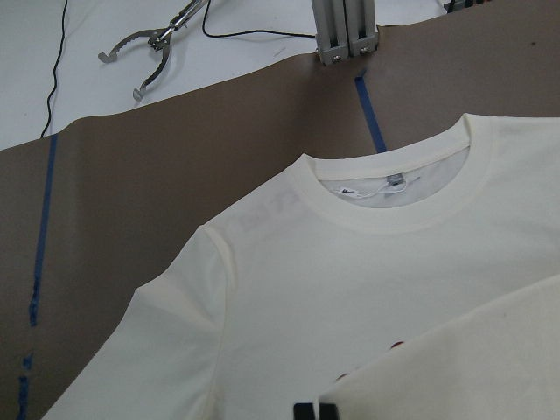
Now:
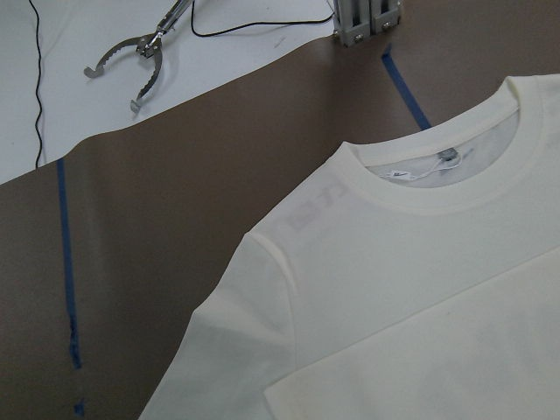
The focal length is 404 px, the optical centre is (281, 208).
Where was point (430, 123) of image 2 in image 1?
[386, 147]
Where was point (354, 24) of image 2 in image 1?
[332, 45]
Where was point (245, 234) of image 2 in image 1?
[199, 226]
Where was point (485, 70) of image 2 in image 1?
[447, 104]
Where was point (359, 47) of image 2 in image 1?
[335, 67]
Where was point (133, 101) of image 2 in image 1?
[136, 89]
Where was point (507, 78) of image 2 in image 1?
[465, 115]
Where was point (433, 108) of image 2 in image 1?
[392, 134]
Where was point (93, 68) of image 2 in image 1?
[107, 54]
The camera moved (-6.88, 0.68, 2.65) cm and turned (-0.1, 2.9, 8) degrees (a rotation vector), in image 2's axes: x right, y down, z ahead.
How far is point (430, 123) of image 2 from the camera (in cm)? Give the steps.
Same point in image 1: (386, 147)
Lens distortion: small
Without the rotation = (386, 147) rotated by (0.1, -2.9, -8) degrees = (355, 135)
Parallax in x = 355 − 430 = -75 px
Pixels from centre = 355 − 281 = 74 px
Depth = (focal length × move right − pixels from centre × move ahead) / parallax = (404 × (-6.88) − 74 × 2.65) / (-75) = (-2779.52 − 196.1) / (-75) = -2975.62 / (-75) = 39.7 cm
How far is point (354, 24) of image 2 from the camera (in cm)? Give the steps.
Same point in image 1: (332, 45)
Lens distortion: small
Without the rotation = (332, 45) rotated by (0.1, -2.9, -8) degrees = (288, 41)
Parallax in x = 288 − 354 = -66 px
Pixels from centre = 288 − 281 = 7 px
Depth = (focal length × move right − pixels from centre × move ahead) / parallax = (404 × (-6.88) − 7 × 2.65) / (-66) = (-2779.52 − 18.55) / (-66) = -2798.07 / (-66) = 42.4 cm
